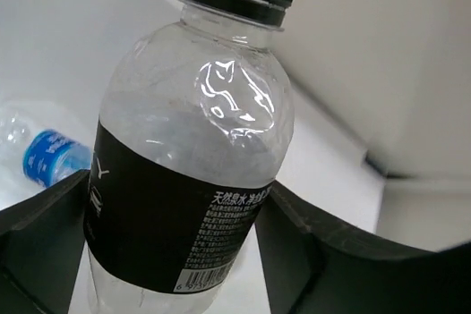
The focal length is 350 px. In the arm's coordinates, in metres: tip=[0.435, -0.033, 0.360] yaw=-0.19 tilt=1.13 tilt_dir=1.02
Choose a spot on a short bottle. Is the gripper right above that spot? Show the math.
Short bottle: at (197, 113)
Spot straight below the gripper: (11, 179)
Error right in the image ≈ -0.028 m (as if seen from straight overhead; perspective puts the point's pixel right of the landing spot)
Error up in the image ≈ 0.016 m
Image right, in the arm's axes = (cos(yaw), sin(yaw)) = (cos(-0.19), sin(-0.19)) = (0.982, -0.189)
Image up, in the arm's axes = (-sin(yaw), cos(yaw)) = (0.189, 0.982)
Move = error right × image right + error up × image up = -0.028 × (0.982, -0.189) + 0.016 × (0.189, 0.982) = (-0.024, 0.021) m
New position = tip + move = (0.435, -0.033) + (-0.024, 0.021) = (0.411, -0.012) m
Length of the move = √((-0.024)² + 0.021²) = 0.032 m
Lined up (within 0.02 m)? 0.032 ≥ 0.02, so no
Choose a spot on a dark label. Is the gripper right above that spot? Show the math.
Dark label: at (166, 230)
Spot straight below the gripper: (11, 179)
Error right in the image ≈ -0.026 m (as if seen from straight overhead; perspective puts the point's pixel right of the landing spot)
Error up in the image ≈ -0.016 m
Image right, in the arm's axes = (cos(yaw), sin(yaw)) = (cos(-0.19), sin(-0.19)) = (0.982, -0.189)
Image up, in the arm's axes = (-sin(yaw), cos(yaw)) = (0.189, 0.982)
Move = error right × image right + error up × image up = -0.026 × (0.982, -0.189) + (-0.016) × (0.189, 0.982) = (-0.029, -0.011) m
New position = tip + move = (0.435, -0.033) + (-0.029, -0.011) = (0.406, -0.044) m
Length of the move = √((-0.029)² + (-0.011)²) = 0.031 m
Lined up (within 0.02 m)? 0.031 ≥ 0.02, so no
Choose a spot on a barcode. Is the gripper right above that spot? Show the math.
Barcode: at (193, 281)
Spot straight below the gripper: (11, 179)
Error right in the image ≈ -0.012 m (as if seen from straight overhead; perspective puts the point's pixel right of the landing spot)
Error up in the image ≈ -0.034 m
Image right, in the arm's axes = (cos(yaw), sin(yaw)) = (cos(-0.19), sin(-0.19)) = (0.982, -0.189)
Image up, in the arm's axes = (-sin(yaw), cos(yaw)) = (0.189, 0.982)
Move = error right × image right + error up × image up = -0.012 × (0.982, -0.189) + (-0.034) × (0.189, 0.982) = (-0.018, -0.031) m
New position = tip + move = (0.435, -0.033) + (-0.018, -0.031) = (0.417, -0.064) m
Length of the move = √((-0.018)² + (-0.031)²) = 0.036 m
Lined up (within 0.02 m)? 0.036 ≥ 0.02, so no
